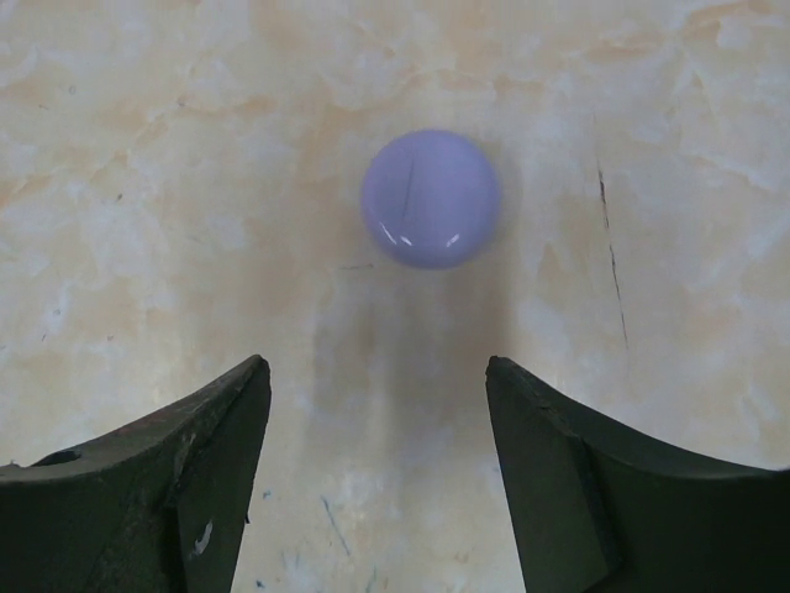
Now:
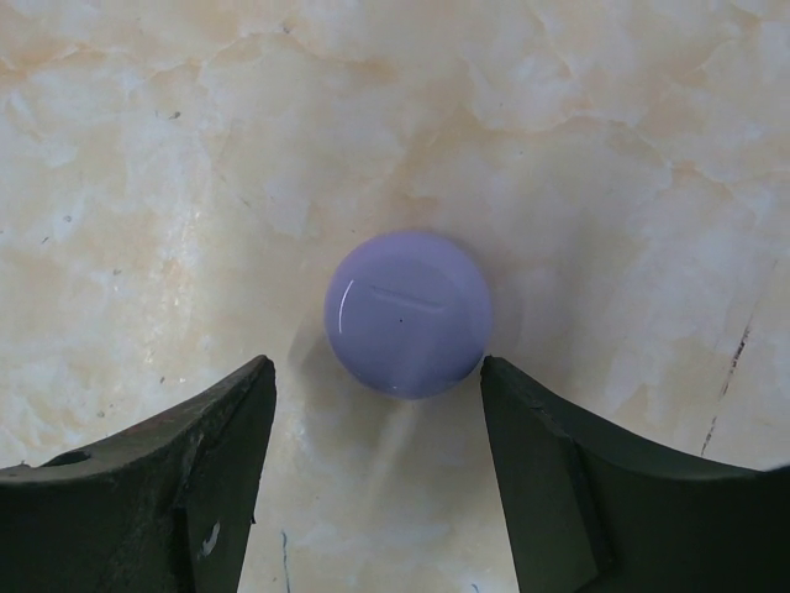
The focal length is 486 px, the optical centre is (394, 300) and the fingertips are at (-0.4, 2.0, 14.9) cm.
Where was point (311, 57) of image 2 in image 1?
[206, 115]
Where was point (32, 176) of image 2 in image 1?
[19, 290]
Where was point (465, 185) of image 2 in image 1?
[354, 157]
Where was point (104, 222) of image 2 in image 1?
[88, 303]
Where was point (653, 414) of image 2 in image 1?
[565, 264]
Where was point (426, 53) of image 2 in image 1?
[288, 79]
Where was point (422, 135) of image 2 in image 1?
[308, 135]
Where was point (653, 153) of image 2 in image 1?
[475, 80]
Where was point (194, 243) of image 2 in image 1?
[165, 287]
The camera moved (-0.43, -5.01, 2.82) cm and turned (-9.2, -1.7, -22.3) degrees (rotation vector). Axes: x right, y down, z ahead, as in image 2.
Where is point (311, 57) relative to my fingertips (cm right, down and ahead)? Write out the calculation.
Match in image 1: (206, 115)
Lens distortion: small
Corrected for the turn = (206, 115) rotated by (9.2, 1.7, 22.3) degrees = (312, -39)
Parallax in y = -39 - 57 = -96 px
Pixels from centre = -39 - 300 = -339 px
Depth = (focal length · move down - pixels from centre · move ahead) / parallax = (486 · (-5.01) - (-339) · 2.82) / (-96) = (-2434.86 - (-955.98)) / (-96) = -1478.88 / (-96) = 15.4 cm
Right of the camera = (x - centre x) · depth / focal length = (311 - 394) · 15.4 / 486 = -2.6 cm
Down from the camera = (y - centre y) · depth / focal length = (57 - 300) · 15.4 / 486 = -7.7 cm
From the fingertips = (right, down, depth) - fingertips = (-2.6, -7.7, 15.4) - (-0.4, 2.0, 14.9) = (-2.2, -9.7, 0.5) cm
Would closing now pinch that exact spot? no
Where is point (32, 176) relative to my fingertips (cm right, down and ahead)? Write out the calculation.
Match in image 1: (19, 290)
Lens distortion: small
Corrected for the turn = (19, 290) rotated by (9.2, 1.7, 22.3) degrees = (74, 71)
Parallax in y = 71 - 176 = -105 px
Pixels from centre = 71 - 300 = -229 px
Depth = (focal length · move down - pixels from centre · move ahead) / parallax = (486 · (-5.01) - (-229) · 2.82) / (-105) = (-2434.86 - (-645.78)) / (-105) = -1789.08 / (-105) = 17.0 cm
Right of the camera ≈ -12.9 cm
Down from the camera ≈ -4.4 cm
From the fingertips = (right, down, depth) - fingertips = (-12.9, -4.4, 17.0) - (-0.4, 2.0, 14.9) = (-12.5, -6.4, 2.1) cm
Would closing now pinch that exact spot? no
